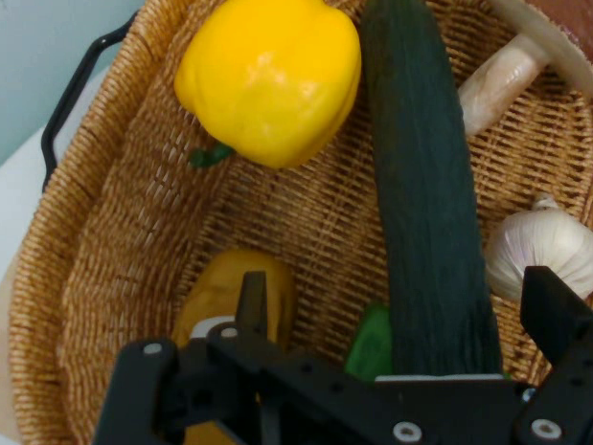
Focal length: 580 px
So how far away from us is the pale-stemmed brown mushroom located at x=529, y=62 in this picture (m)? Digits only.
0.275
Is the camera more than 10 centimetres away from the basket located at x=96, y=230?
Yes
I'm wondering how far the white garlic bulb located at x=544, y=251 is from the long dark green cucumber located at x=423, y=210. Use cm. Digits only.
6.5
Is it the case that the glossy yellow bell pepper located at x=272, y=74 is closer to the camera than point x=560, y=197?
Yes
